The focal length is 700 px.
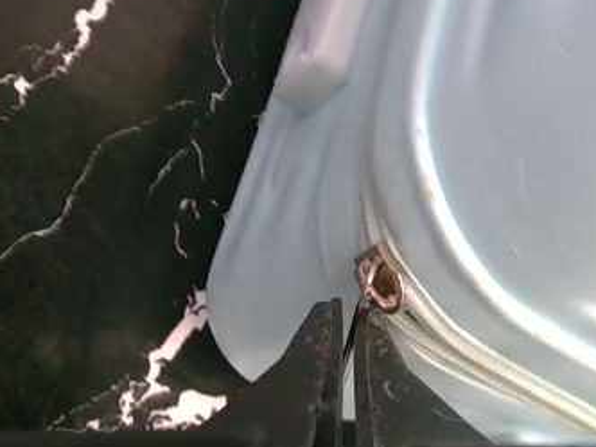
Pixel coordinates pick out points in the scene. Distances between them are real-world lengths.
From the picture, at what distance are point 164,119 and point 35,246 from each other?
0.231 feet

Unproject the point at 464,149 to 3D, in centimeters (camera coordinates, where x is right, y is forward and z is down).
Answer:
(3.0, 12.5, -1.3)

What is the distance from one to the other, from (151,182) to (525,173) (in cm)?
17.6

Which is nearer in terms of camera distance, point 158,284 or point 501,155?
point 501,155

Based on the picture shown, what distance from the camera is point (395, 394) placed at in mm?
96

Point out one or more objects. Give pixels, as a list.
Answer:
- small copper ring [381,280]

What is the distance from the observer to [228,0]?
0.308m

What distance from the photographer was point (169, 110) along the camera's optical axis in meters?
0.280

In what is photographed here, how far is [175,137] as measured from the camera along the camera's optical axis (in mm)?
279

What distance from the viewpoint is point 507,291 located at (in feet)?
0.421

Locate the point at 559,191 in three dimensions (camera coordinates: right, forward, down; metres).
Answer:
(0.046, 0.119, -0.006)

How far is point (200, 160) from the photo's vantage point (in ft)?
0.924

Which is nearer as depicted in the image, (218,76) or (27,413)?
(27,413)

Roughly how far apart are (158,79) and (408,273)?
177mm

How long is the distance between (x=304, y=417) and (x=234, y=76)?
0.757 ft

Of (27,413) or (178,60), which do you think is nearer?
(27,413)

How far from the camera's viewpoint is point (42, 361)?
23.4 centimetres

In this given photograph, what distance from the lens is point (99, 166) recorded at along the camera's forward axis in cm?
26.0
